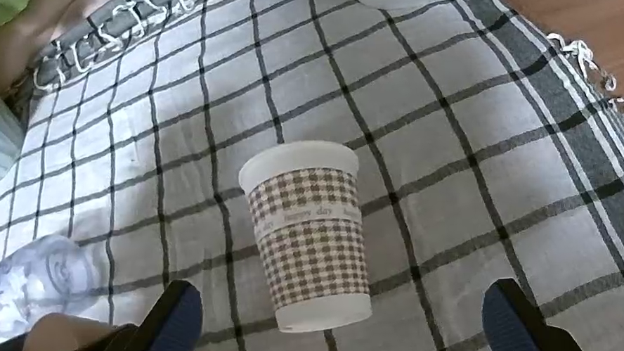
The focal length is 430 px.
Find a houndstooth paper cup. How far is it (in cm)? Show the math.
Pixel: (311, 235)
Opposite edges: (295, 142), (313, 331)
Span in pixels = sqrt((313 - 295)**2 + (331 - 142)**2) = 190 px
True span ~ 10.0 cm
Distance = focal length * true span / span in pixels = 430 * 10.0 / 190 = 22.6 cm
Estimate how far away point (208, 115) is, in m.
0.375
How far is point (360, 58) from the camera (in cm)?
35.3
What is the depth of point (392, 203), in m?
0.277
